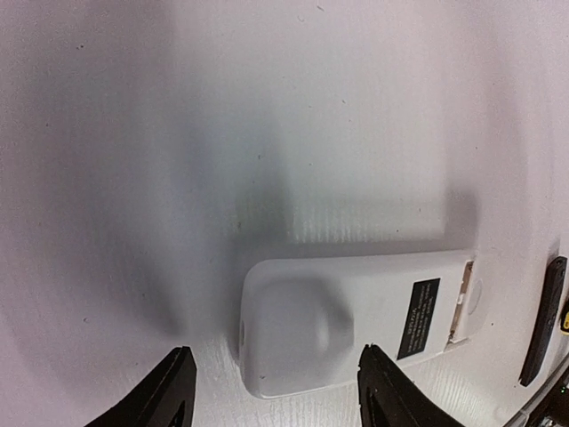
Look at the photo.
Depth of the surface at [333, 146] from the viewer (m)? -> 0.110 m
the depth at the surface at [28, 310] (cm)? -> 8.0 cm
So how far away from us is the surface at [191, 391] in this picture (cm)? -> 8.8 cm
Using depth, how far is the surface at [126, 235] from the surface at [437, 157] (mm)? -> 135 mm
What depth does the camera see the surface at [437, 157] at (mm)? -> 129 mm
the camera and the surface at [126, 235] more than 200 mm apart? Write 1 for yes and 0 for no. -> 0
